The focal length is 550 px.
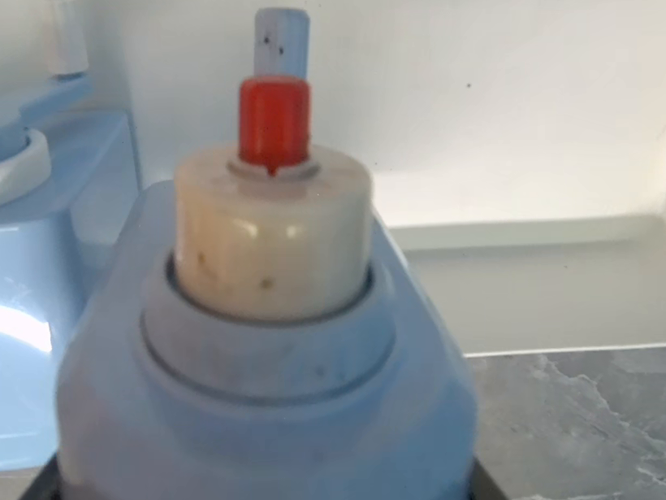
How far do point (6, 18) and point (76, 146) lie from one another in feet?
0.188

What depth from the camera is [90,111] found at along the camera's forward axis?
0.532 ft

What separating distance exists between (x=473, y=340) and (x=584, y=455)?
129 millimetres

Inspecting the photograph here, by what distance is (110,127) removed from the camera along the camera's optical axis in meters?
0.152

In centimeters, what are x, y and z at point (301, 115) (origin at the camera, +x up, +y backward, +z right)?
(1.6, -6.7, -0.4)

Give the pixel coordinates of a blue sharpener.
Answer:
(265, 414)

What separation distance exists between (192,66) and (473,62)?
0.095 metres

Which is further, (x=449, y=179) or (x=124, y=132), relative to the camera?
(x=449, y=179)

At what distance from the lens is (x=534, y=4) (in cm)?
18.1

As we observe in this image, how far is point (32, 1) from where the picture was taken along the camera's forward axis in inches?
5.94

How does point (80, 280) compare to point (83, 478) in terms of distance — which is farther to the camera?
point (80, 280)

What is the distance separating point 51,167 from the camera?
0.393ft

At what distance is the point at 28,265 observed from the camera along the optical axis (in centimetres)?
10.8

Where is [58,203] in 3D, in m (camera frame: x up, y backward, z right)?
(0.009, -0.111, -0.059)

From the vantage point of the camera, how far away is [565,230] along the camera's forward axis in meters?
0.226

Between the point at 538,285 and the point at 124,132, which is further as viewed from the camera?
the point at 538,285

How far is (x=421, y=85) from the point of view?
0.186 meters
